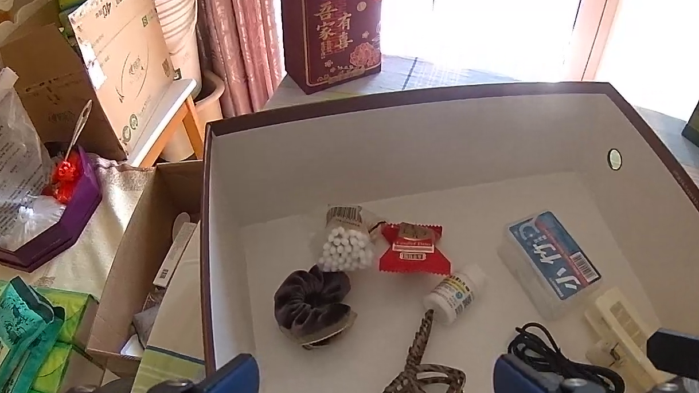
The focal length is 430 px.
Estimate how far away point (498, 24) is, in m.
1.449
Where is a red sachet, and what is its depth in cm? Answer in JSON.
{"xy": [410, 251], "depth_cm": 31.9}
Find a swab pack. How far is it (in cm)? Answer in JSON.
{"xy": [343, 242], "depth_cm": 29.3}
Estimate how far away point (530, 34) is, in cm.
145.3
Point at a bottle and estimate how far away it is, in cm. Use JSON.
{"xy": [453, 294], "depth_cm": 31.0}
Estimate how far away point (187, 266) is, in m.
0.351
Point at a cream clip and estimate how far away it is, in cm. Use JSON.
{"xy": [620, 330], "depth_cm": 29.2}
